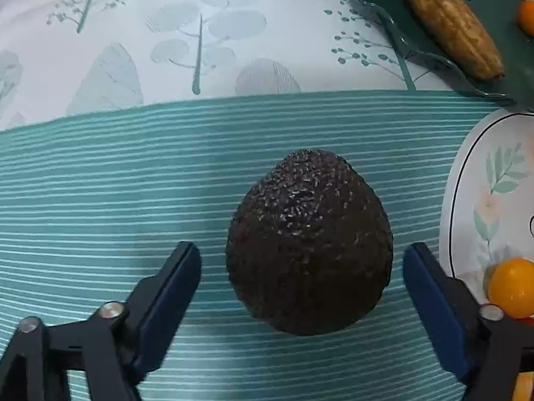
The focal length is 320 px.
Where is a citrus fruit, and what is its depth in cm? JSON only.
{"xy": [518, 281], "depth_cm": 12.1}
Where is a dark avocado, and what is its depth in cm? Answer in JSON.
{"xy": [309, 234], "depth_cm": 8.9}
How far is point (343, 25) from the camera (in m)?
0.197
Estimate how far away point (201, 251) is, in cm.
14.0
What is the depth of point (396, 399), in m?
0.120
